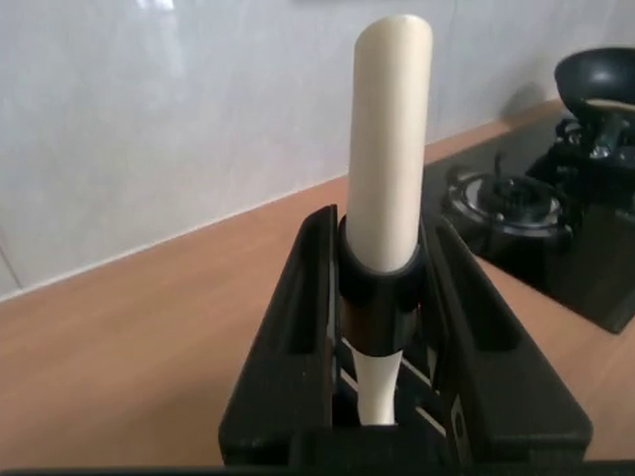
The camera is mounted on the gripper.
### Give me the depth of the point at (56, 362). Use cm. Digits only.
44

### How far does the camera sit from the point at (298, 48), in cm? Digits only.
63

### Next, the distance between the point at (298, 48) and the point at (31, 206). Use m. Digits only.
0.40

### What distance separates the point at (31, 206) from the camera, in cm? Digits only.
51

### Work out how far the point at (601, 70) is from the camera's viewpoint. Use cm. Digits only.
78

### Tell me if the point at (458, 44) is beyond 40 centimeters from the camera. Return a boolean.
true

